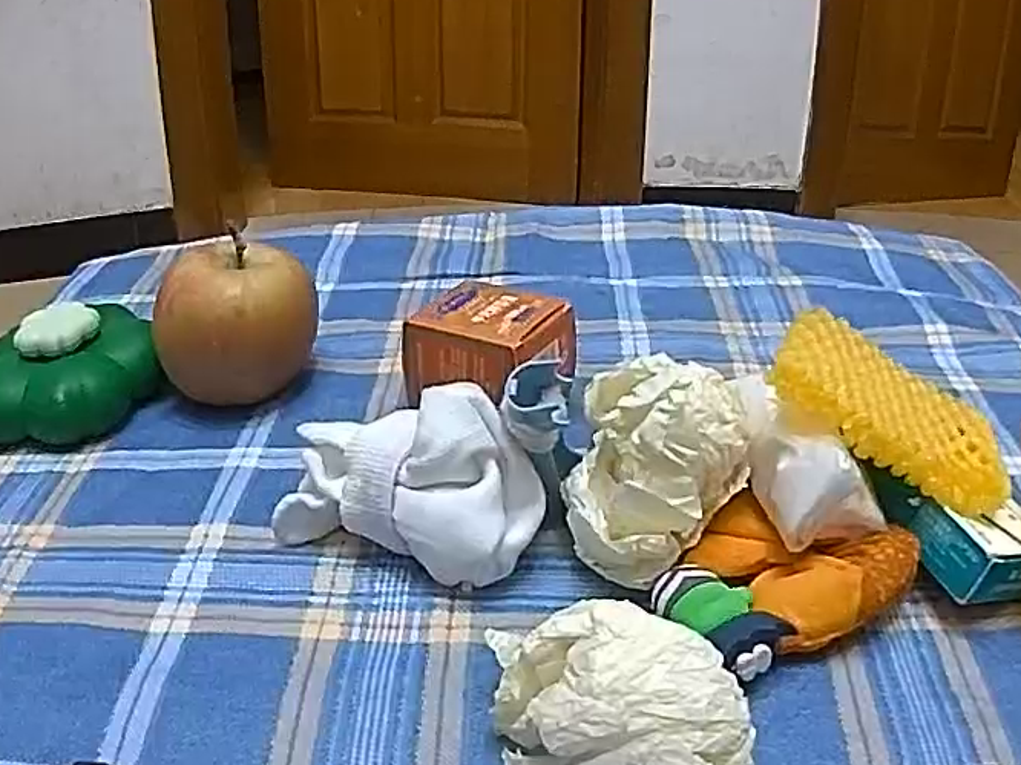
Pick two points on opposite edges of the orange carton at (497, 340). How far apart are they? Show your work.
Physical size ≈ 6.4 cm
Endpoints: (402, 342), (575, 339)
Size in the image = √((575 - 402)² + (342 - 339)²) = 173 px
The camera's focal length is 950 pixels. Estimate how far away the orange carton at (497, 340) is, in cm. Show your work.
Distance = focal length · physical size / size in the image = 950 · 6.4 / 173 = 35.1 cm
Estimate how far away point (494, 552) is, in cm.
27.2
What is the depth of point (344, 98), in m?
2.082
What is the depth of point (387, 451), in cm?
27.6
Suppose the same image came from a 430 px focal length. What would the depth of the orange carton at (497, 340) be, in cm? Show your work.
Distance = focal length · physical size / size in the image = 430 · 6.4 / 173 = 15.9 cm
